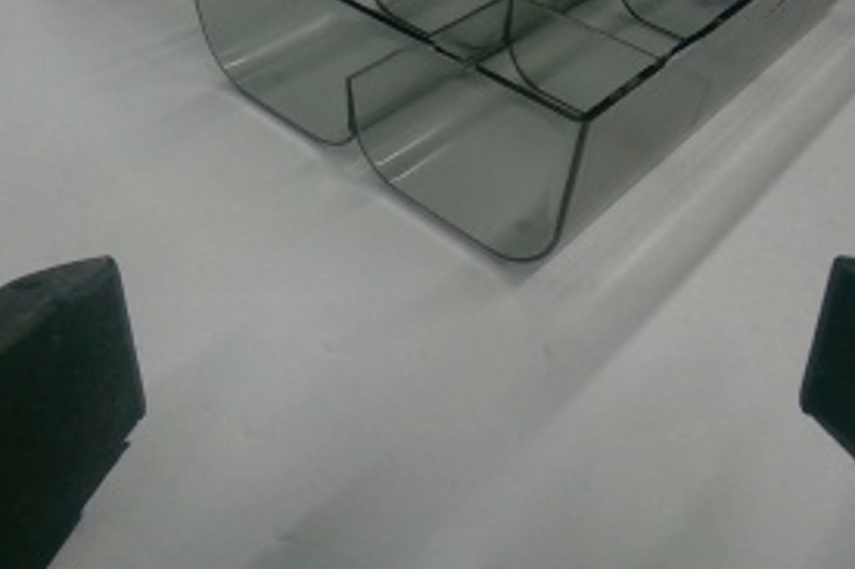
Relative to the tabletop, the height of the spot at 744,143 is 0cm.
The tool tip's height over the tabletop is 3cm.
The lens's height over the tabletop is 12cm.
